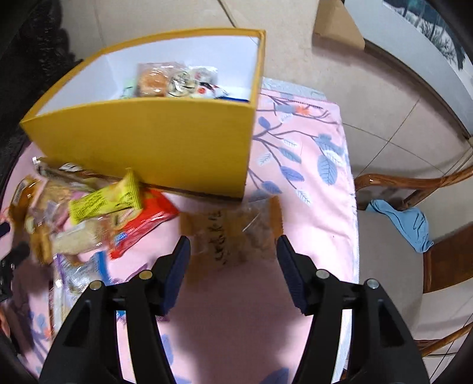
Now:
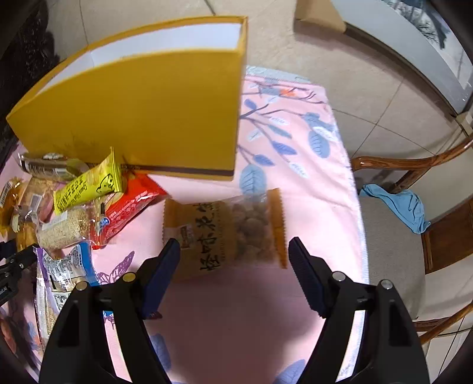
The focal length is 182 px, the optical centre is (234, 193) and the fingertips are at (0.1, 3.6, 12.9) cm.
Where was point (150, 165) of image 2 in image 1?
[166, 187]
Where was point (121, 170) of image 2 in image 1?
[139, 188]
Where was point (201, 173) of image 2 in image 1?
[213, 197]
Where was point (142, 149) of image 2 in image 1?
[158, 172]
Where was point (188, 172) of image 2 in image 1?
[201, 195]
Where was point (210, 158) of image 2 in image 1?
[222, 188]
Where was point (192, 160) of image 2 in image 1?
[205, 187]
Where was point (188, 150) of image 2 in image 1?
[201, 180]
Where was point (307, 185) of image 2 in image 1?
[310, 213]
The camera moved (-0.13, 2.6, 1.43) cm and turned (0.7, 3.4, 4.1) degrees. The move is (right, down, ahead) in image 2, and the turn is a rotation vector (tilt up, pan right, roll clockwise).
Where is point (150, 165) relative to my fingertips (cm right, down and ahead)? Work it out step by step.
Match in image 1: (166, 187)
Lens distortion: small
Without the rotation = (166, 187) rotated by (-0.7, -3.4, -4.1) degrees = (153, 194)
Disparity in y = 194 − 165 = 29 px
Pixels from centre = 194 − 193 = 1 px
Depth = (focal length × move down − pixels from centre × move ahead) / disparity = (182 × 2.6 − 1 × 1.43) / 29 = (473.2 − 1.43) / 29 = 471.77 / 29 = 16.3 cm
Right of the camera ≈ -8.2 cm
Down from the camera ≈ -2.7 cm
From the fingertips = (right, down, depth) − fingertips = (-8.2, -2.7, 16.3) − (0.1, 3.6, 12.9) = (-8.3, -6.3, 3.4) cm
Between the fingers? no
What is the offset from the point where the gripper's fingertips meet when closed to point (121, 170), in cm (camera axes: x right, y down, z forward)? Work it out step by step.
Match in image 1: (139, 188)
Lens distortion: too large to triangulate
Estimated depth ≈ 14.5 cm
Right of the camera ≈ -10.5 cm
Down from the camera ≈ -2.2 cm
From the fingertips = (right, down, depth) − fingertips = (-10.5, -2.2, 14.5) − (0.1, 3.6, 12.9) = (-10.6, -5.8, 1.6) cm
Between the fingers? no
